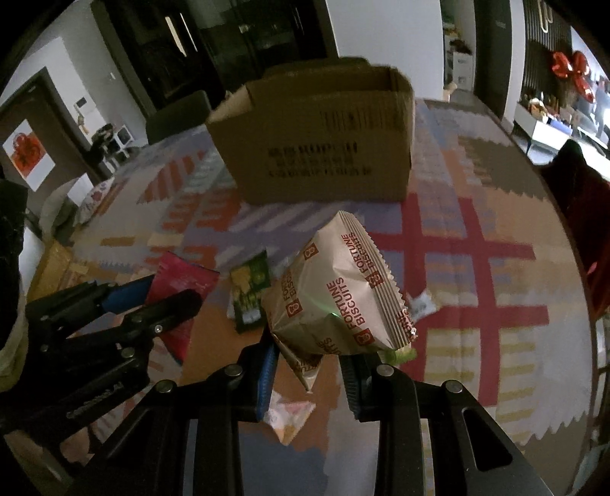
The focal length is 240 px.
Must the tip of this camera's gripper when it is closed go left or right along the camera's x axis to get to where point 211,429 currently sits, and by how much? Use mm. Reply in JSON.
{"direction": "left", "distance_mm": 28}

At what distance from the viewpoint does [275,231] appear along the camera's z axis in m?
0.305

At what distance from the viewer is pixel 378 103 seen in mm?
176

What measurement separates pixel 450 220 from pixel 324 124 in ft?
0.629

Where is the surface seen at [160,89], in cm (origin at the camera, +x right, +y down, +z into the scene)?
(-123.5, -144.5, 125.8)

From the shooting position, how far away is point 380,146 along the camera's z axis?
0.217 meters

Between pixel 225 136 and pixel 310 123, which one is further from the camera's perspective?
pixel 225 136

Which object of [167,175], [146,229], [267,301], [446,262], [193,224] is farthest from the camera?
[167,175]

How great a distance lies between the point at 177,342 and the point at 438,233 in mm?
286

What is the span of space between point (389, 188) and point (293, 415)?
269mm

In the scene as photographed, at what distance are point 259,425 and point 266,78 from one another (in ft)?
1.476

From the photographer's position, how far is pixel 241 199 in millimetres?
359

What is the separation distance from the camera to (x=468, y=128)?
360 millimetres

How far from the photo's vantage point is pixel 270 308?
0.101 metres

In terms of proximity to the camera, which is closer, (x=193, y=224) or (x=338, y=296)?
(x=338, y=296)

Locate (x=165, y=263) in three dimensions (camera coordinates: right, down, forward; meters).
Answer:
(-0.100, 0.000, 0.143)

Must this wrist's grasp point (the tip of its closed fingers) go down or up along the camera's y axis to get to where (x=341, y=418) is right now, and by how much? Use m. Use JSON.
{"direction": "down", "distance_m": 0.103}

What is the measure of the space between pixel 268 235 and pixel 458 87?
12.052ft

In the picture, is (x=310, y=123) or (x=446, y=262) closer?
(x=310, y=123)

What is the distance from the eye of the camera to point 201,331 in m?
0.251

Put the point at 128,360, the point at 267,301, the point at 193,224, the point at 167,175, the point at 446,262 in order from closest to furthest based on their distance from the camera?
the point at 128,360, the point at 267,301, the point at 446,262, the point at 193,224, the point at 167,175

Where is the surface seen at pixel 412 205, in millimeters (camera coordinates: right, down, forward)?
(136, -76, 281)

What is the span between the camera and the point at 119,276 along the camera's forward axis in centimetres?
34.4

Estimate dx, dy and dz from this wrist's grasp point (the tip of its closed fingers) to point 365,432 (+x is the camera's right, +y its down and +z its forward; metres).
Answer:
(0.050, 0.114, 0.036)

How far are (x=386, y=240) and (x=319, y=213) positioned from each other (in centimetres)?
9.5

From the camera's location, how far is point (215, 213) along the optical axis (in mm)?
357

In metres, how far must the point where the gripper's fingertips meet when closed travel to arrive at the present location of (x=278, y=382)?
0.115
